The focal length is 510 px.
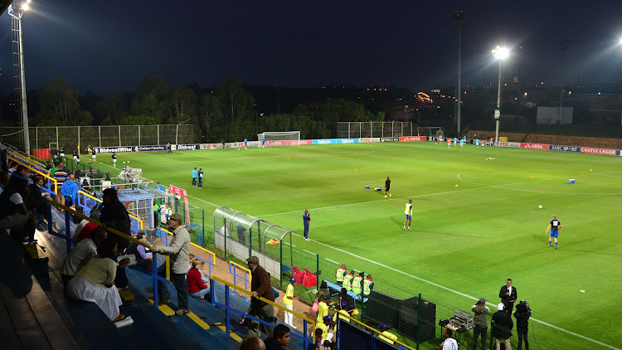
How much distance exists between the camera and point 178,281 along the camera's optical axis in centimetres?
904

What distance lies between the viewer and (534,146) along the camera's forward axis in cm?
7656

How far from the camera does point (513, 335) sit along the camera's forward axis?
14164 mm

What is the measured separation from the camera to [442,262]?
20.2 m

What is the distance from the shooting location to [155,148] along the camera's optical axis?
6981 cm

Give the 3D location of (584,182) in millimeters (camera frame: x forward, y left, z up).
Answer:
(41625, -22177, -639)

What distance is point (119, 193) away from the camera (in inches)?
934

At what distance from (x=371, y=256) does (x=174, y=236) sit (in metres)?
13.1

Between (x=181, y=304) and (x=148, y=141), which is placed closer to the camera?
(x=181, y=304)

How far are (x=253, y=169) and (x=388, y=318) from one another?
1399 inches

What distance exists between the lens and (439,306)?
15.9 m

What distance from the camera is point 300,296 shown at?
674 inches

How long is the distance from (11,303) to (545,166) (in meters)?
54.7

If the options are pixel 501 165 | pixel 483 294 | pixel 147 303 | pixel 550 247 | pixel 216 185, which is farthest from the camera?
pixel 501 165

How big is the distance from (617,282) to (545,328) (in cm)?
552

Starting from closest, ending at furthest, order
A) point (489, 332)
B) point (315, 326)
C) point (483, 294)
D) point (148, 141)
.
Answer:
point (315, 326) < point (489, 332) < point (483, 294) < point (148, 141)

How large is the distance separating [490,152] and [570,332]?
58.8m

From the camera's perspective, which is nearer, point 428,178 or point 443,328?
point 443,328

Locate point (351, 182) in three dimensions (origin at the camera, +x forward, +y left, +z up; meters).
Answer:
(40.84, -3.20, -0.56)

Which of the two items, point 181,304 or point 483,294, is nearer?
point 181,304

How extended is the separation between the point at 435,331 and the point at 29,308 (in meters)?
11.0

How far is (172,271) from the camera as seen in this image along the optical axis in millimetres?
9055

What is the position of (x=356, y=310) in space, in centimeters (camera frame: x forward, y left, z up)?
(1466, -129, -388)
